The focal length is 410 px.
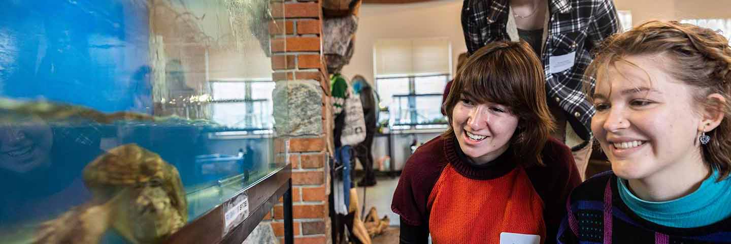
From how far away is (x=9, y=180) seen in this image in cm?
28

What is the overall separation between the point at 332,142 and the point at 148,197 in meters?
2.32

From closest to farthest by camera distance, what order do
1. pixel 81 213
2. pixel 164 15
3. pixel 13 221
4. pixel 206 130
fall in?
pixel 13 221
pixel 81 213
pixel 164 15
pixel 206 130

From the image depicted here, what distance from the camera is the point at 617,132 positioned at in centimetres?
77

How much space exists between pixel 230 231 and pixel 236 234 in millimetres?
53

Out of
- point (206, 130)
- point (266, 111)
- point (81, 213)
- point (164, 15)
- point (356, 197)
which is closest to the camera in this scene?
point (81, 213)

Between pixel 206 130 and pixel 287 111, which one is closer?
pixel 206 130

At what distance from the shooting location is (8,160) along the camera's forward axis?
0.93 feet

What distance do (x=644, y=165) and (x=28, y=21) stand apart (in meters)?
0.89

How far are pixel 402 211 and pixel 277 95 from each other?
71 cm

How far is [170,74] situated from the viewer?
1.83 feet

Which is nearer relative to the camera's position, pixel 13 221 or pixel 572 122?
pixel 13 221

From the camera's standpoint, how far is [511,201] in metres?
1.08

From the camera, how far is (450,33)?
7.29 metres

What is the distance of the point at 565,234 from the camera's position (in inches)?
37.4

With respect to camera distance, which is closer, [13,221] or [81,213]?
[13,221]

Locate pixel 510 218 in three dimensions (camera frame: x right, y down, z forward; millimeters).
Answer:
(382, 253, 1076)

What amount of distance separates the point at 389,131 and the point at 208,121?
671 cm

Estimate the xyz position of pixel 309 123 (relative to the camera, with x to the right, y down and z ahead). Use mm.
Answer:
(-277, 9, 2021)

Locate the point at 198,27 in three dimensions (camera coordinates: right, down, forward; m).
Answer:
(-0.28, -0.16, 0.68)

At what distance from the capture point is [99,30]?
379 millimetres

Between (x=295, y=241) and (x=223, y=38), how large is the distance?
1431 millimetres

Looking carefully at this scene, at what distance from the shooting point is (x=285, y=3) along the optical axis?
1.99 meters
